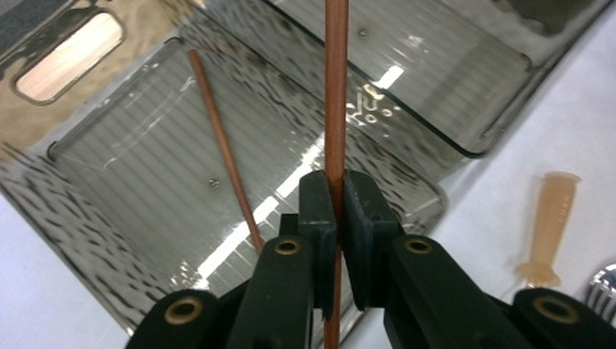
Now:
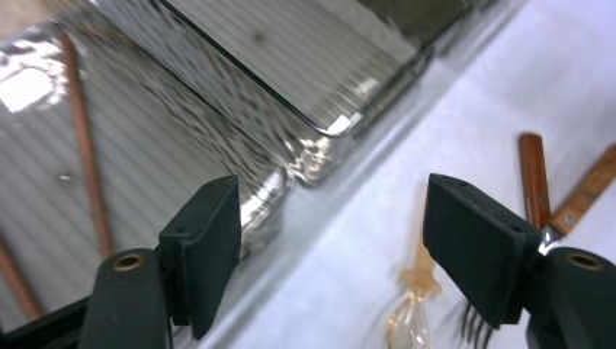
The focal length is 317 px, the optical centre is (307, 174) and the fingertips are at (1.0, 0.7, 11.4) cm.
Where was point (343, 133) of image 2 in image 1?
[484, 151]
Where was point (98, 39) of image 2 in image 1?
[219, 53]
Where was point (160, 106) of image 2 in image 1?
[287, 117]
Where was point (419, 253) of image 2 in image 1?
[534, 245]
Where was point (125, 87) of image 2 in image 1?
[249, 98]
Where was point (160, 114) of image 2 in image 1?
[284, 122]
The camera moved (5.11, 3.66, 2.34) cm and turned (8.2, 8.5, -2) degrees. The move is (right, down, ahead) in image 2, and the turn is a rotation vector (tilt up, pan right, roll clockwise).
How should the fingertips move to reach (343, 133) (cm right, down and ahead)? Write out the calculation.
Match in image 1: (484, 151)
Lens distortion: small
Corrected for the turn = (484, 151) rotated by (-8.2, -8.5, 2) degrees = (427, 202)
Parallax in x = 427 - 343 = 84 px
Pixels from centre = 427 - 307 = 120 px
Depth = (focal length * move right - pixels from centre * move ahead) / parallax = (317 * 5.11 - 120 * 2.34) / 84 = (1619.87 - 280.8) / 84 = 1339.07 / 84 = 15.9 cm
Right of the camera = (x - centre x) * depth / focal length = (343 - 307) * 15.9 / 317 = 1.8 cm
Down from the camera = (y - centre y) * depth / focal length = (133 - 174) * 15.9 / 317 = -2.1 cm
Offset = (right, down, depth) - fingertips = (1.8, -2.1, 15.9) - (1.0, 0.7, 11.4) = (0.8, -2.8, 4.5) cm
If I closed now, would that point be between the fingertips? no
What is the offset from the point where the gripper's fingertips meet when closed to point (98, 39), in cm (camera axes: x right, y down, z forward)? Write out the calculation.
Match in image 1: (219, 53)
Lens distortion: small
Corrected for the turn = (219, 53) rotated by (-8.2, -8.5, 2) degrees = (175, 94)
Parallax in x = 175 - 98 = 77 px
Pixels from centre = 175 - 307 = -132 px
Depth = (focal length * move right - pixels from centre * move ahead) / parallax = (317 * 5.11 - (-132) * 2.34) / 77 = (1619.87 - (-308.88)) / 77 = 1928.75 / 77 = 25.0 cm
Right of the camera ≈ -16.8 cm
Down from the camera ≈ -10.8 cm
Offset = (right, down, depth) - fingertips = (-16.8, -10.8, 25.0) - (1.0, 0.7, 11.4) = (-17.8, -11.5, 13.6) cm
If I closed now, would that point be between the fingertips? no
